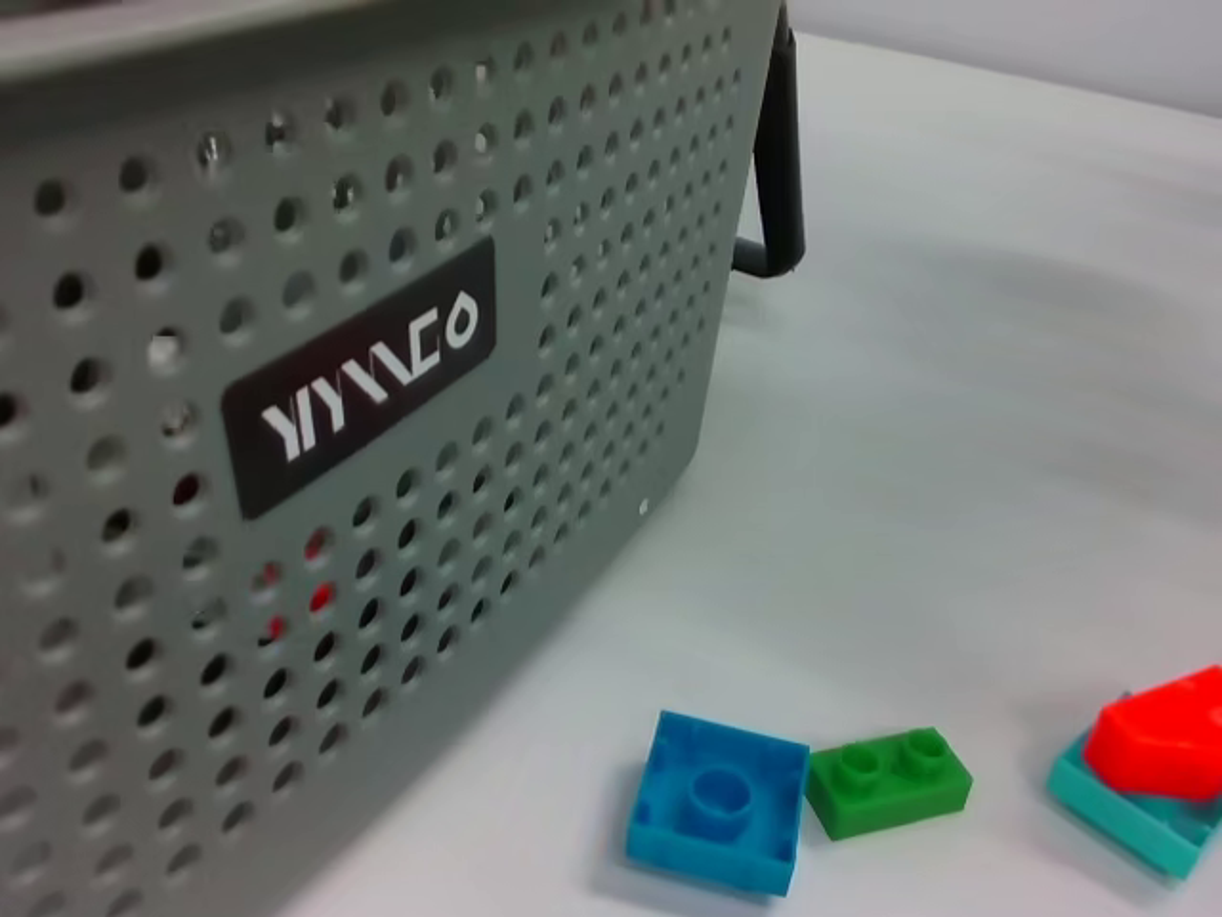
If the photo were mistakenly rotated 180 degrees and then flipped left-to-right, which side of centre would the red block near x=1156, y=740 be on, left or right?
Right
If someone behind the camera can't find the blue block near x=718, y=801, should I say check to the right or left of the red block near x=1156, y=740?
Left
